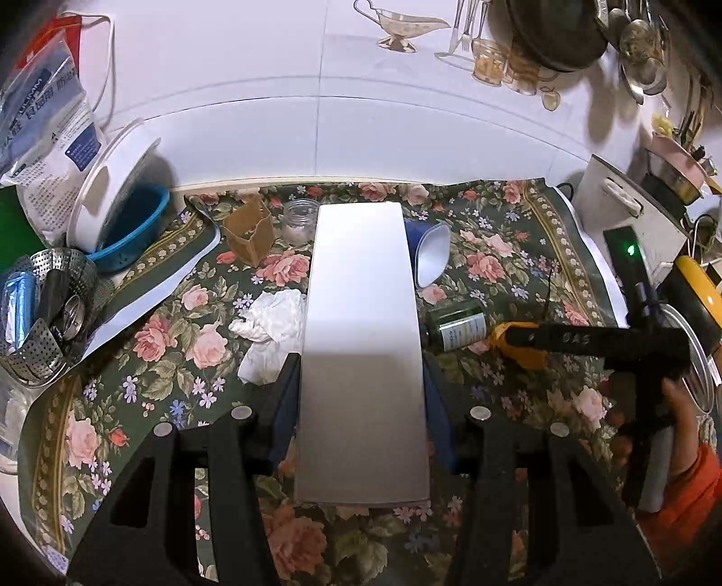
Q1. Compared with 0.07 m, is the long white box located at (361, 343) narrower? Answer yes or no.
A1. Yes.

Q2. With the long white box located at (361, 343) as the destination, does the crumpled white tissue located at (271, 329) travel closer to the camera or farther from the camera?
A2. closer

